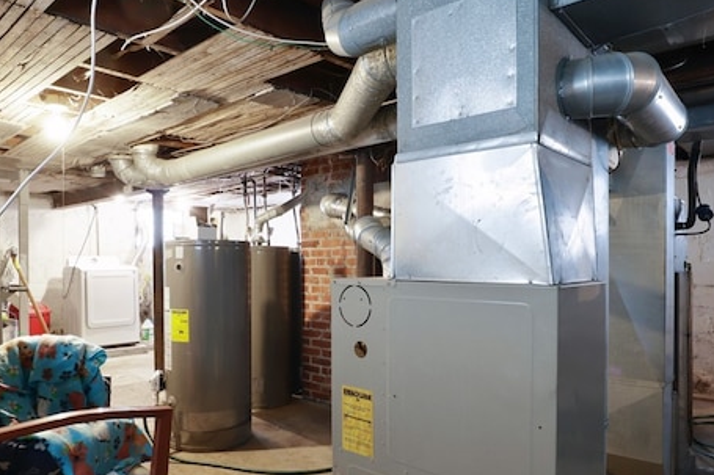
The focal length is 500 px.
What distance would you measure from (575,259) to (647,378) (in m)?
1.65

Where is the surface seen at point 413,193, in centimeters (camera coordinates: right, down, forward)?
(17, -13, 154)

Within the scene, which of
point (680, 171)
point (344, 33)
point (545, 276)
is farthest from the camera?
point (680, 171)

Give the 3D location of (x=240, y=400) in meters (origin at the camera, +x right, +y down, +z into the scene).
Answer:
(-0.80, 1.13, 3.35)

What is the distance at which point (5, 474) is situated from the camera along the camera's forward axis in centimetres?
156

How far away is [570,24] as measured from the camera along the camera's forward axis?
149 centimetres

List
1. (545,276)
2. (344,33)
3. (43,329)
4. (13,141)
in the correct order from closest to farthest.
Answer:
(545,276) → (344,33) → (13,141) → (43,329)

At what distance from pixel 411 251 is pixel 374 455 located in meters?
0.67

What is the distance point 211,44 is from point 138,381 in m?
3.94

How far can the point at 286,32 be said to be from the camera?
6.74ft

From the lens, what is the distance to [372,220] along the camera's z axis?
8.22 feet

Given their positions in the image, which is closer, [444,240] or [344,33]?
[444,240]

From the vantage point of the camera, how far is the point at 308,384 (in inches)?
171

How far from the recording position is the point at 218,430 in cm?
321

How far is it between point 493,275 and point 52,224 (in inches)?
291

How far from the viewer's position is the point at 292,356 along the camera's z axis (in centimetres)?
435

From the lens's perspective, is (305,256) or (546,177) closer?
(546,177)

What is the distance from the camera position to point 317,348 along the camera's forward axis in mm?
4248

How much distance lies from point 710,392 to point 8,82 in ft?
18.3

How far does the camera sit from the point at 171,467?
2.90 metres

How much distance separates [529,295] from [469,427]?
405 mm

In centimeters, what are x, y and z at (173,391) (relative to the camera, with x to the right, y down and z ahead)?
(-124, 104, 327)

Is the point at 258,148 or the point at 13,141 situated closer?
the point at 258,148
